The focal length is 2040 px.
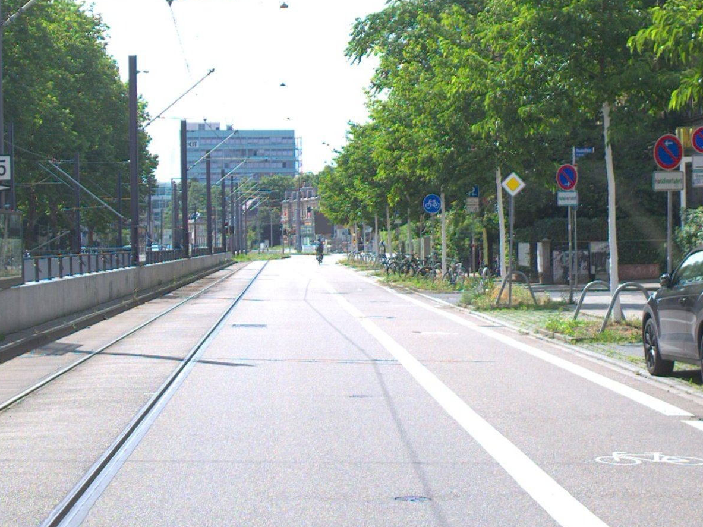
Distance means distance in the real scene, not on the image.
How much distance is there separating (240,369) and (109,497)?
1218 cm

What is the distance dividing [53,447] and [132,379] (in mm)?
7438

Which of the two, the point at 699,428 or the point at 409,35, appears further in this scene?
the point at 409,35

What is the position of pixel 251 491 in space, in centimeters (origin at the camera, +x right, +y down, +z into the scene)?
(-62, 141, 1272)

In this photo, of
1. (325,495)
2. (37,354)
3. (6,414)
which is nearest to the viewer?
(325,495)

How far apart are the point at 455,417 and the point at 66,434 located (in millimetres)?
3745

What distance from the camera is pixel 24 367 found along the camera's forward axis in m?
25.2

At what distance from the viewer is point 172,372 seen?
2384 centimetres

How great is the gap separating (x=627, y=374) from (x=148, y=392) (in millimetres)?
6345

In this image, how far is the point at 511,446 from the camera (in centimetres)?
1565

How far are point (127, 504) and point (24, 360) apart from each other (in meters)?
14.8

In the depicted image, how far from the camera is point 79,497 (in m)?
12.4

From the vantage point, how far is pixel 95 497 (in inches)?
494

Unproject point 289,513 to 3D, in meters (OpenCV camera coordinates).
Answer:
(-0.35, 1.42, 11.62)

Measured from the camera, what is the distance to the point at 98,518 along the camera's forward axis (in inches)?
442

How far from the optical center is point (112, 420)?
17.6 meters

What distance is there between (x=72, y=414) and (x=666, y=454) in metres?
5.71

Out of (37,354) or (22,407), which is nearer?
(22,407)

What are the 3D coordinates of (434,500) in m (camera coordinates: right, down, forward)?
(0.50, 1.43, 12.32)

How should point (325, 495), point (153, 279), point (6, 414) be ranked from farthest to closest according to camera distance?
point (153, 279)
point (6, 414)
point (325, 495)

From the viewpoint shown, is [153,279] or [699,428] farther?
[153,279]

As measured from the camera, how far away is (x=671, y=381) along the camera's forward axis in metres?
23.0

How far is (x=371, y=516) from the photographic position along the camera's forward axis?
1152 cm
